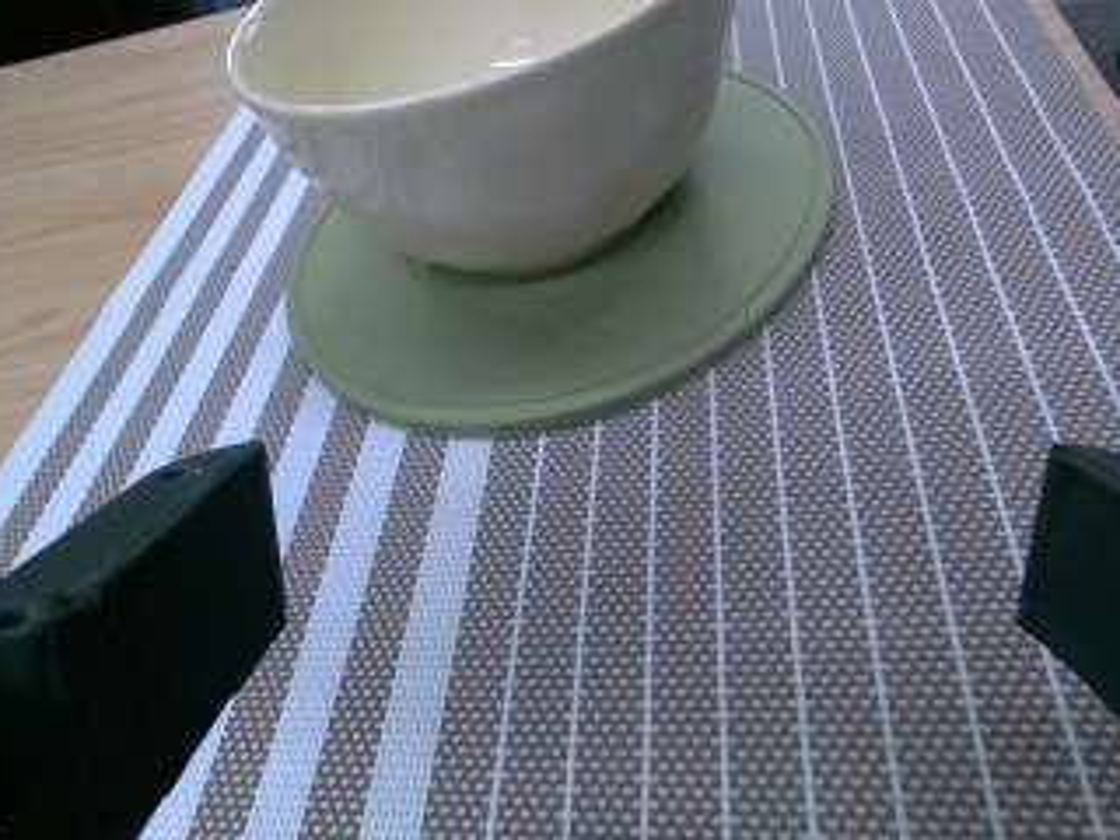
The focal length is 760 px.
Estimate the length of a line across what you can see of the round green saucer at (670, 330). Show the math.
True span ≈ 14.5 cm
Edge pixels: (309, 367), (835, 184)
Span in the image = √((835 − 309)² + (367 − 184)²) = 557 px
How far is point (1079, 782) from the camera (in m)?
0.109
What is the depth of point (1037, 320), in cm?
16.1
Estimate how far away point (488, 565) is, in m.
0.156
